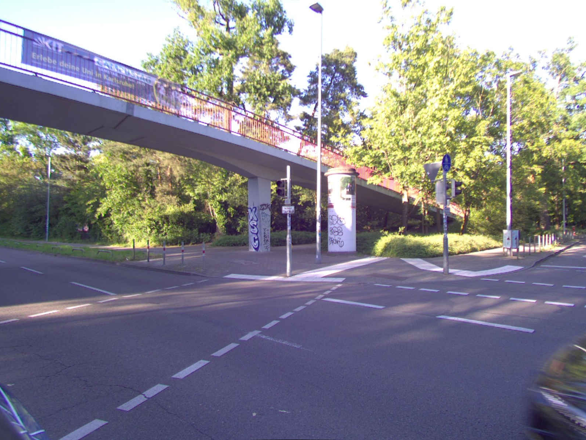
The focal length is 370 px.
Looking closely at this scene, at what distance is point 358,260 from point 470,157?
7762mm

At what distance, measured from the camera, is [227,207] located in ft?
93.5

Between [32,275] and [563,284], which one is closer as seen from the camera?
[563,284]

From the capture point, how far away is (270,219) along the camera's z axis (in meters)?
19.7

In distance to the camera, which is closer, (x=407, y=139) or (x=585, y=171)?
(x=407, y=139)

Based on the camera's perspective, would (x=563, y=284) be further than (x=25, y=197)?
No

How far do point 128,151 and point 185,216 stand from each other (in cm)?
628

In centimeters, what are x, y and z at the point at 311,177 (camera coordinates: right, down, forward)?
(106, -243, 2129)

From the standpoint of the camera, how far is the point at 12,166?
155 ft

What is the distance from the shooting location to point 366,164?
65.9 ft

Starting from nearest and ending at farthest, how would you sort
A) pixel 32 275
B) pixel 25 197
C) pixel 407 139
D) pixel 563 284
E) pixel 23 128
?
pixel 563 284, pixel 32 275, pixel 407 139, pixel 25 197, pixel 23 128

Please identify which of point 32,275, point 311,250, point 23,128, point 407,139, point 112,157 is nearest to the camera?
point 32,275

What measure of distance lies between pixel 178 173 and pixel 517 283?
888 inches

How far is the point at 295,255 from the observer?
1823 cm

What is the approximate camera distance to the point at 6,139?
55803mm

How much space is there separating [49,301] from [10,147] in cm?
6673

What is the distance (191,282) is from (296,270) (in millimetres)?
3755

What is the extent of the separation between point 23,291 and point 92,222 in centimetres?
2290

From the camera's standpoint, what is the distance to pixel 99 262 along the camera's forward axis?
17.1 meters

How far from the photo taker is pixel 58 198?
39.0 meters

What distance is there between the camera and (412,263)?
49.3 feet

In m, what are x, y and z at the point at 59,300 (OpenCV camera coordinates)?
(-4.90, 1.64, 7.73)

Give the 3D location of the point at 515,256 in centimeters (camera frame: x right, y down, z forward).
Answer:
(1099, 172, 1789)
